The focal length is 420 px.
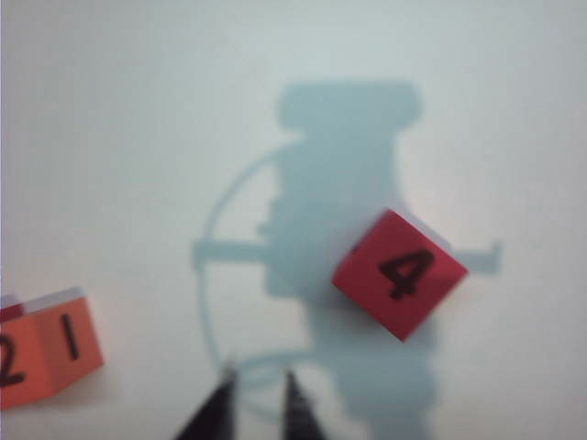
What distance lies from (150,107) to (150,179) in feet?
0.162

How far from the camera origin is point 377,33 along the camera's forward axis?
0.265 meters

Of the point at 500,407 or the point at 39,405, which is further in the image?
the point at 39,405

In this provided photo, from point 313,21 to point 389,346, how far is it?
0.217 m

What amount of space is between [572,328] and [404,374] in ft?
0.345

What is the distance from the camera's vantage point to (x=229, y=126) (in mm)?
282

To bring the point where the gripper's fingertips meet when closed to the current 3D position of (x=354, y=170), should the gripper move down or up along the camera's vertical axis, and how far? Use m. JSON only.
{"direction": "up", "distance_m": 0.069}

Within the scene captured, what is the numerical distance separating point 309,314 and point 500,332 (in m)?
0.120

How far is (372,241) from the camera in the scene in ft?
0.728

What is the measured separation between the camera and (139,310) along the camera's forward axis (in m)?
0.297

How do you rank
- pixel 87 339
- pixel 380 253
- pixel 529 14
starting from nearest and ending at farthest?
pixel 380 253 → pixel 529 14 → pixel 87 339

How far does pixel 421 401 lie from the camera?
10.67 inches

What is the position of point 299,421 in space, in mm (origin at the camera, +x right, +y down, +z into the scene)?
(0, 39, 82)

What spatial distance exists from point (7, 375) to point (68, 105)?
0.599ft

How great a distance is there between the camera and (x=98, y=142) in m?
0.297

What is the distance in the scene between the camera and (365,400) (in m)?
0.277

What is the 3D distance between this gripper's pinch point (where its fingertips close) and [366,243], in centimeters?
13.7

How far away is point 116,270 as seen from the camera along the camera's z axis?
299 millimetres

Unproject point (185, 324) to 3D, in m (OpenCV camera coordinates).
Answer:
(-0.079, 0.074, 0.293)

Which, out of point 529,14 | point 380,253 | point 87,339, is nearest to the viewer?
point 380,253

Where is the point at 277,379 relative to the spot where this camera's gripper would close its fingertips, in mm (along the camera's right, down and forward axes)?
(-6, 73, 189)

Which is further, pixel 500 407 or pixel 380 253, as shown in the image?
pixel 500 407

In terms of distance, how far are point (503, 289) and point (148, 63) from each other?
277 millimetres

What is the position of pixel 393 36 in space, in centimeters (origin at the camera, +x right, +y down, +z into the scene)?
(6.0, -11.5, 26.4)

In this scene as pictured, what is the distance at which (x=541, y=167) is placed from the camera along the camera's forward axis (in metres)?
0.254

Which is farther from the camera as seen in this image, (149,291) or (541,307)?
(149,291)

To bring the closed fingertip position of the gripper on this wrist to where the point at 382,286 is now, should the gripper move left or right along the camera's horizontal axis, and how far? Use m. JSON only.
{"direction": "right", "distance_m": 0.054}
